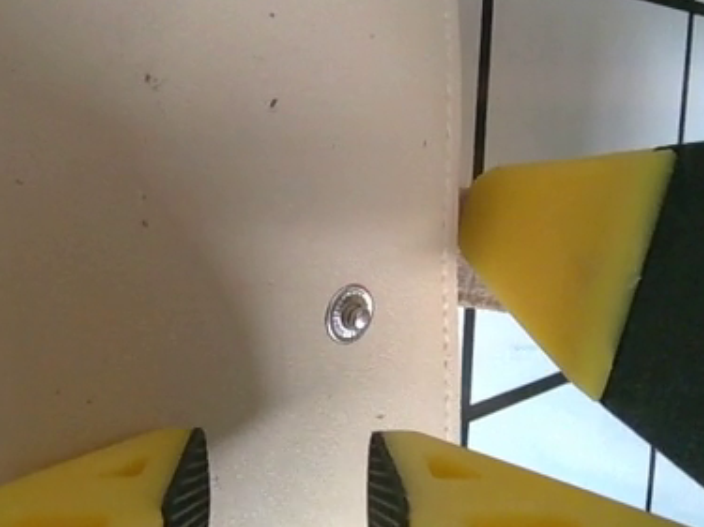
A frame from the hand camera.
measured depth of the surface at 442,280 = 13.2 cm.
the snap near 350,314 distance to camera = 11.9 cm.
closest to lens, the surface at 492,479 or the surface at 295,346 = The surface at 492,479.
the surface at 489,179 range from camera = 12.7 cm.
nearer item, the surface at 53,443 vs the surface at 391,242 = The surface at 53,443.
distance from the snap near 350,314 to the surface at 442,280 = 2.2 cm.
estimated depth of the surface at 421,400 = 13.5 cm.
